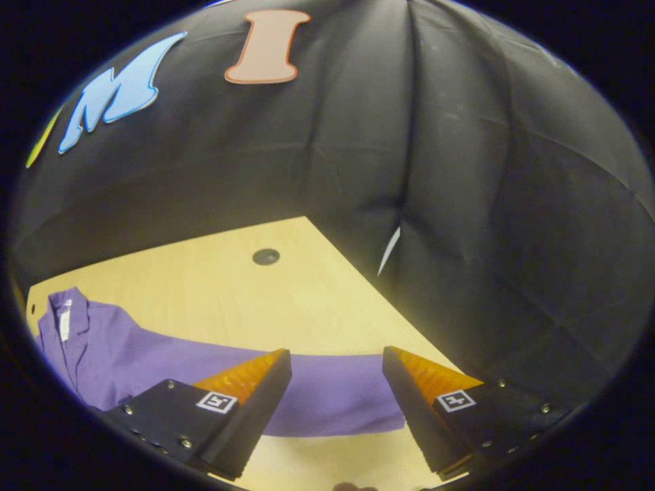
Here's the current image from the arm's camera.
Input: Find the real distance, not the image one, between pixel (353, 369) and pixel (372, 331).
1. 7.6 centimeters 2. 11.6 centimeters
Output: 1
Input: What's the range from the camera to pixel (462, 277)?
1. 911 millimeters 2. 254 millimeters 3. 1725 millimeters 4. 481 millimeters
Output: 4
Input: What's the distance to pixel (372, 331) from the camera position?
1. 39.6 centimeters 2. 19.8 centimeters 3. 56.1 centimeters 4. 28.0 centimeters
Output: 4
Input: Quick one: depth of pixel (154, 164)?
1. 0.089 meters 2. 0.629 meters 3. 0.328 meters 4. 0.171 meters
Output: 3
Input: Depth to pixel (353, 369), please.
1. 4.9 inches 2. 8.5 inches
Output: 2
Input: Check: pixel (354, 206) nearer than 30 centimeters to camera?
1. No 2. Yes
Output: 1
